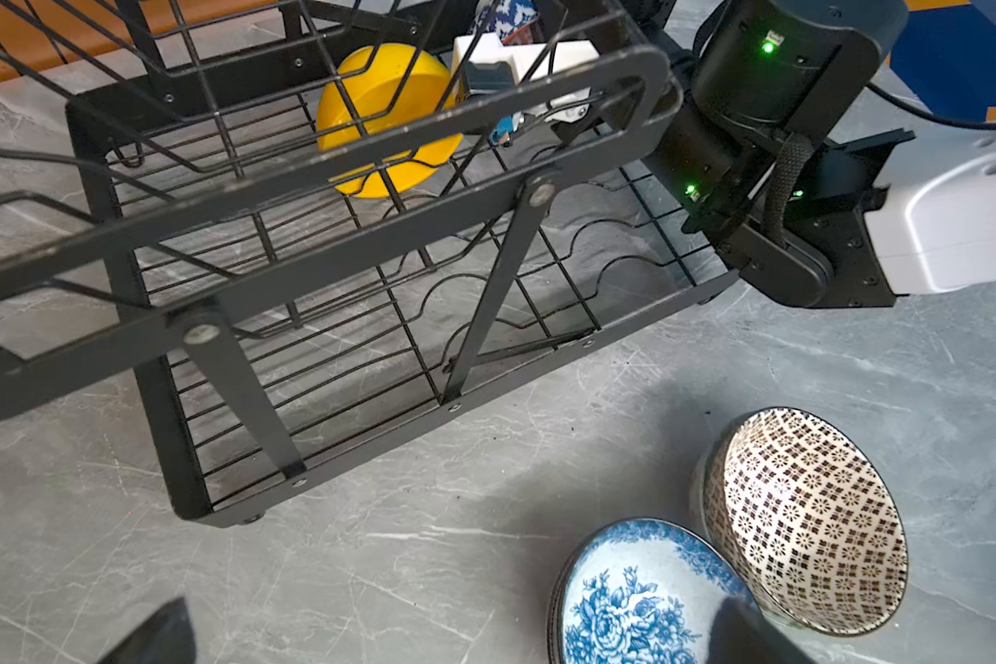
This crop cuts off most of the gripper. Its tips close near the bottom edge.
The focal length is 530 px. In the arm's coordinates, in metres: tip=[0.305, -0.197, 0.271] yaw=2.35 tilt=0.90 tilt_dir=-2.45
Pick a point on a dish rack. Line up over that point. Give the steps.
Dish rack: pixel (282, 294)
Spot straight below the gripper: (404, 602)
Offset right in the image ≈ -0.042 m
Offset up in the image ≈ 0.073 m
Image right, in the arm's axes = (cos(yaw), sin(yaw)) = (cos(2.35), sin(2.35)) = (-0.703, 0.711)
Image up, in the arm's axes = (-sin(yaw), cos(yaw)) = (-0.711, -0.703)
Move = offset right * image right + offset up * image up = -0.042 * (-0.703, 0.711) + 0.073 * (-0.711, -0.703) = (-0.022, -0.081) m
New position = tip + move = (0.305, -0.197) + (-0.022, -0.081) = (0.283, -0.278) m
Distance to move = sqrt((-0.022)^2 + (-0.081)^2) = 0.084 m
Lined up already (within 0.02 m)? 0.084 >= 0.02, so no
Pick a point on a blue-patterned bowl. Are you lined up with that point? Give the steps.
Blue-patterned bowl: pixel (645, 585)
Spot straight below the gripper: (404, 602)
Offset right in the image ≈ 0.142 m
Offset up in the image ≈ 0.007 m
Image right, in the arm's axes = (cos(yaw), sin(yaw)) = (cos(2.35), sin(2.35)) = (-0.703, 0.711)
Image up, in the arm's axes = (-sin(yaw), cos(yaw)) = (-0.711, -0.703)
Move = offset right * image right + offset up * image up = 0.142 * (-0.703, 0.711) + 0.007 * (-0.711, -0.703) = (-0.105, 0.096) m
New position = tip + move = (0.305, -0.197) + (-0.105, 0.096) = (0.200, -0.101) m
Distance to move = sqrt((-0.105)^2 + 0.096^2) = 0.142 m
Lined up (within 0.02 m)? 0.142 >= 0.02, so no
